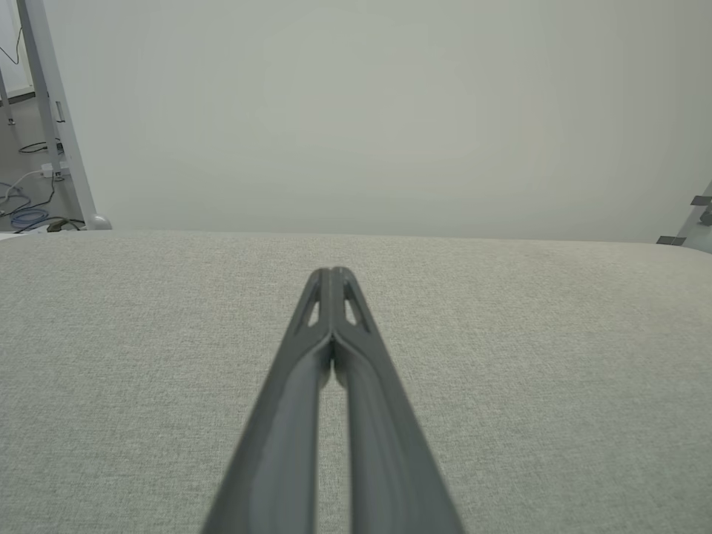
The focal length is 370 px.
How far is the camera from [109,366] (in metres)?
0.248

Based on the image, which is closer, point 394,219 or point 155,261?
point 155,261

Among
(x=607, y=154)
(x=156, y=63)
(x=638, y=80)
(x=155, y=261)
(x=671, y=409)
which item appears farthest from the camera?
(x=607, y=154)

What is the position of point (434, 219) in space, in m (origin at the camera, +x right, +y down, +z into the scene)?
(0.152, -0.092, 0.718)

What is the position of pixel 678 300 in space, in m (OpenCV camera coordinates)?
(0.360, 0.038, 0.430)

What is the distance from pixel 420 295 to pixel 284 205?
398 millimetres

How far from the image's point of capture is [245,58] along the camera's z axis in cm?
52.6

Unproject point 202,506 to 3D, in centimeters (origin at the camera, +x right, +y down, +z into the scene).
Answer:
(-8.3, 13.1, 19.0)

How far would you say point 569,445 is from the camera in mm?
253

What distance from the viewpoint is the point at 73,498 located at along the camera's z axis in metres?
0.181

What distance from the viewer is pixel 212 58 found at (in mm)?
523

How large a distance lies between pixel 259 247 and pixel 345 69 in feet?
1.076

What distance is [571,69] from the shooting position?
57.6 centimetres

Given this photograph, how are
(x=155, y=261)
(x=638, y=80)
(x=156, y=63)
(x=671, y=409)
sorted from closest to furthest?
(x=671, y=409)
(x=155, y=261)
(x=156, y=63)
(x=638, y=80)

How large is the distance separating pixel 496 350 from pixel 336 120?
445 mm

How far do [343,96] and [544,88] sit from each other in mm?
320

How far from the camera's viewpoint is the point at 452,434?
0.246 meters

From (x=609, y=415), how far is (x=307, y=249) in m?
0.309

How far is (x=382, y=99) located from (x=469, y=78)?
137mm

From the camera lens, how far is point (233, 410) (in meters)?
0.235

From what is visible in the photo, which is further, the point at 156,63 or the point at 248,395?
the point at 156,63

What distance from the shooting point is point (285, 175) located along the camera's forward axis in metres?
0.642
